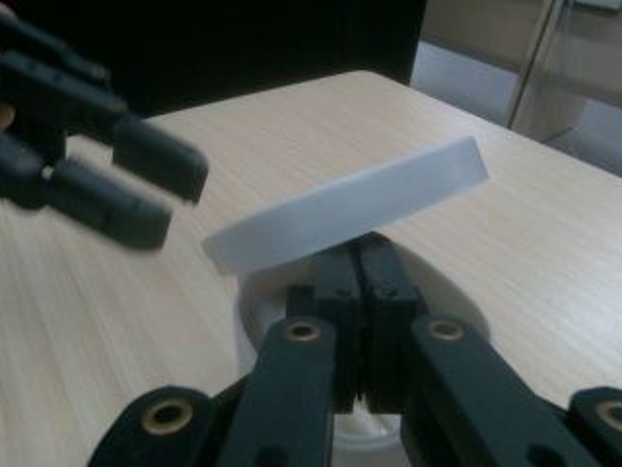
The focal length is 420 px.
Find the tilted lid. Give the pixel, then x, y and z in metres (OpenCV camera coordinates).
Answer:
(348, 205), at (0.008, -0.006, 0.089)

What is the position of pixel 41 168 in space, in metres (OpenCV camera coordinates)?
(-0.090, -0.022, 0.139)

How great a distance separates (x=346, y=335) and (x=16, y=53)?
0.185m

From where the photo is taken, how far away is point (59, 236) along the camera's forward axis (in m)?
0.316

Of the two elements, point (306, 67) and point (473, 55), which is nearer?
point (306, 67)

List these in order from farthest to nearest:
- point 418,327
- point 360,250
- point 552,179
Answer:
point 552,179 → point 360,250 → point 418,327

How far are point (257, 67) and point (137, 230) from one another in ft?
3.232

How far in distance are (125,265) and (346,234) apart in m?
0.249

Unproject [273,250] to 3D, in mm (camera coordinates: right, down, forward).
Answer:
(-8, 4, 93)

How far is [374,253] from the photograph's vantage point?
9.3 centimetres

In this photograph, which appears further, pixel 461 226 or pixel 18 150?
pixel 461 226

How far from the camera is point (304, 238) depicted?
90mm

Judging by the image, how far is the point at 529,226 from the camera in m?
0.344

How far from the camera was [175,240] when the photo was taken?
318 mm

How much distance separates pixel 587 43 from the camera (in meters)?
1.415

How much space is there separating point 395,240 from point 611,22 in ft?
4.953

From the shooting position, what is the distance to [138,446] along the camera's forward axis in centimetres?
5.0

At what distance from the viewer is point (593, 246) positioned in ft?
1.077
